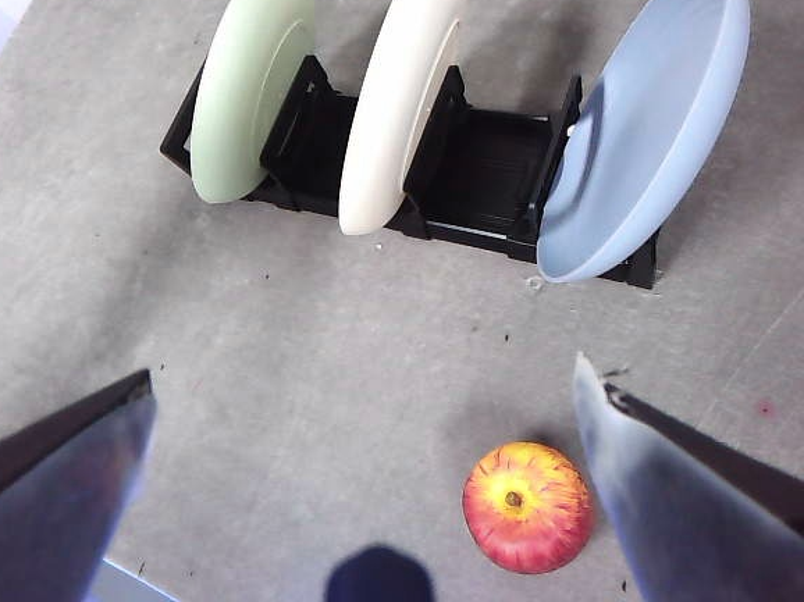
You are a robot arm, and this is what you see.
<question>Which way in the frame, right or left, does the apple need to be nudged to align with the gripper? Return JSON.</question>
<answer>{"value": "left"}</answer>
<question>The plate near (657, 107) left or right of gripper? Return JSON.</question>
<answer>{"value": "right"}</answer>
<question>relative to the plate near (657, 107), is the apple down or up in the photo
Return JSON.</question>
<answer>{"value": "down"}</answer>
